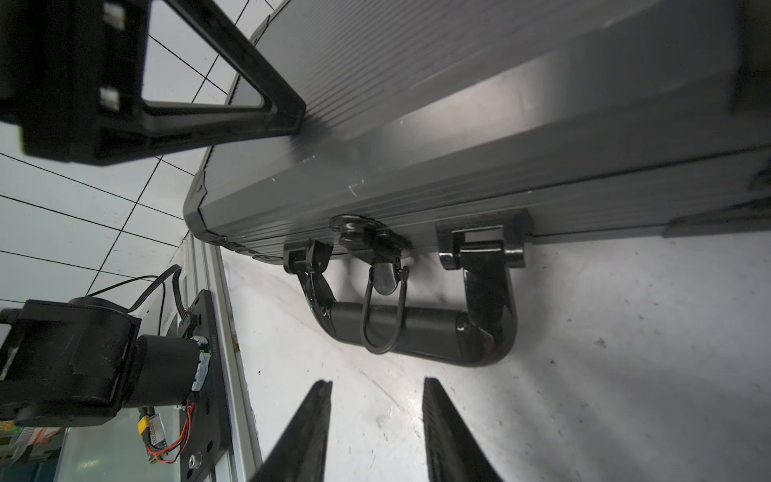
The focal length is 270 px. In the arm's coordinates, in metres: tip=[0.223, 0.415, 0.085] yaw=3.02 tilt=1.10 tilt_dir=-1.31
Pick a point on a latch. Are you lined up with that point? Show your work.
Latch: pixel (381, 267)
Going straight down, the gripper lands at: (455, 397)
Error right in the image ≈ -0.022 m
Error up in the image ≈ 0.062 m
Image right, in the arm's axes = (cos(yaw), sin(yaw)) = (cos(3.02), sin(3.02)) = (-0.993, 0.121)
Image up, in the arm's axes = (-sin(yaw), cos(yaw)) = (-0.121, -0.993)
Move = error right × image right + error up × image up = -0.022 × (-0.993, 0.121) + 0.062 × (-0.121, -0.993) = (0.014, -0.064) m
New position = tip + move = (0.223, 0.415) + (0.014, -0.064) = (0.237, 0.351) m
Length of the move = √(0.014² + (-0.064)²) = 0.066 m
Lined up (within 0.02 m)? 0.066 ≥ 0.02, so no
